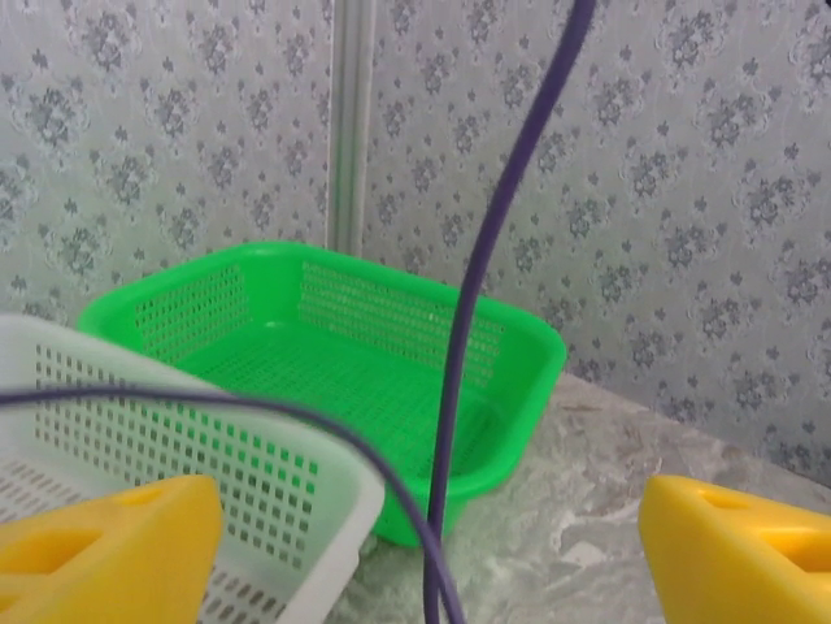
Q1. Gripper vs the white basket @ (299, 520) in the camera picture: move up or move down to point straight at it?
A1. Down

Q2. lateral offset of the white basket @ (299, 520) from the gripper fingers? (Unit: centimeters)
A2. Left: 7.9 centimeters

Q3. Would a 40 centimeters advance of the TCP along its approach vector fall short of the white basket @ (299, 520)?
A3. No

